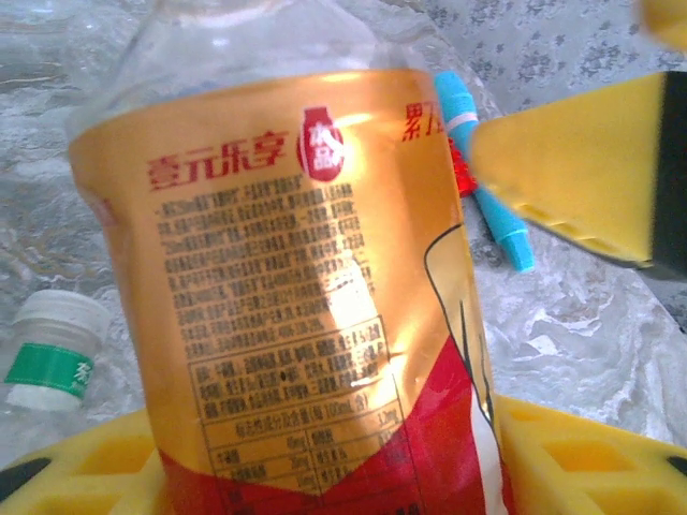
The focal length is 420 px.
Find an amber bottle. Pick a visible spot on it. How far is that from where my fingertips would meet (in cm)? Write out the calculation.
Where the fingertips would meet: at (354, 416), depth ≈ 9.3 cm
Amber bottle: at (301, 290), depth ≈ 4.7 cm
Forward = object depth − fingertip depth = 4.7 − 9.3 = -4.6 cm
Right of the fingertips ≈ -0.7 cm
Down from the fingertips ≈ -3.1 cm
Straight-line distance = √(forward² + right² + down²) = √((-4.6)² + (-0.7)² + (-3.1)²) = 5.6 cm
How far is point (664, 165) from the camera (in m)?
0.12
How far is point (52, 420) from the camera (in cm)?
21.2
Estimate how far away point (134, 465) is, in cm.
6.8
